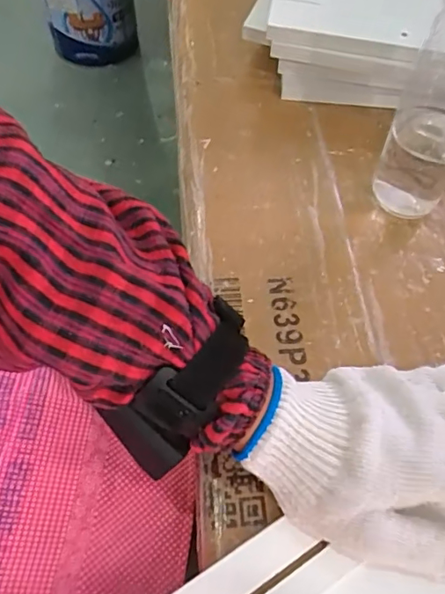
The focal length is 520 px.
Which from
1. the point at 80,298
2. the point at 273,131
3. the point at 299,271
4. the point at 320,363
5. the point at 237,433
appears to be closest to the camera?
the point at 80,298

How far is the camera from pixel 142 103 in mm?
1602

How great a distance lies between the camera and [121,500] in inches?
13.81

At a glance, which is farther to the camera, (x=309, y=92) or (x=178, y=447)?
(x=309, y=92)

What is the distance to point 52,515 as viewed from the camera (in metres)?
0.340

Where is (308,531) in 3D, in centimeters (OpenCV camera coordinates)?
(4.4, 12.1, 26.3)

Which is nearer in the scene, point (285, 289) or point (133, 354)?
point (133, 354)

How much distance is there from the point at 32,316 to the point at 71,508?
0.591 feet

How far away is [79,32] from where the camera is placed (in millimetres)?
1499

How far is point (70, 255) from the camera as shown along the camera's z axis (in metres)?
0.231

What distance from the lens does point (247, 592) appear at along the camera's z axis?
0.823 ft

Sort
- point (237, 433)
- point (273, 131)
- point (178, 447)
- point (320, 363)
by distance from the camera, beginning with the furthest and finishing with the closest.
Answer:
point (273, 131)
point (320, 363)
point (178, 447)
point (237, 433)

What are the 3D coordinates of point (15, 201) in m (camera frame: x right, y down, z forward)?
(-0.082, -0.038, 0.216)

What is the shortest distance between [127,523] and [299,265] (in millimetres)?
210

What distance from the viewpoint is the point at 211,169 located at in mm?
418

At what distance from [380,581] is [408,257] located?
0.215 meters

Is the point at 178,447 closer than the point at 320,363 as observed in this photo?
Yes

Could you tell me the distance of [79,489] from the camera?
13.71 inches

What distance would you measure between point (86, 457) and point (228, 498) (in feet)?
0.389

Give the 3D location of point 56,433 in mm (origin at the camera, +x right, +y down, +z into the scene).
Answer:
(-112, 93, 362)

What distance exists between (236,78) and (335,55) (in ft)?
0.315

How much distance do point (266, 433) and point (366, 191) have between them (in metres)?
0.232

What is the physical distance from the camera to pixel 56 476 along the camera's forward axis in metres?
0.349
